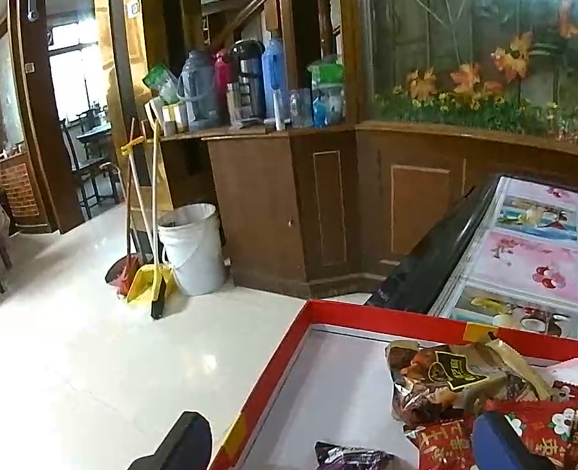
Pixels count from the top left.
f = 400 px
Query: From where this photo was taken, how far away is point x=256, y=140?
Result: 153.0 centimeters
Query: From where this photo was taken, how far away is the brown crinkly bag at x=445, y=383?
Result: 20.0 centimeters
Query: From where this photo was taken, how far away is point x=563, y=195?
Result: 57.4 centimeters
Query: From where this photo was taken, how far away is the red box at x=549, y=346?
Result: 24.0 centimeters
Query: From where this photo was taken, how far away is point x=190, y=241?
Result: 180.7 centimeters
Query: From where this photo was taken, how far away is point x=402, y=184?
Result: 146.5 centimeters
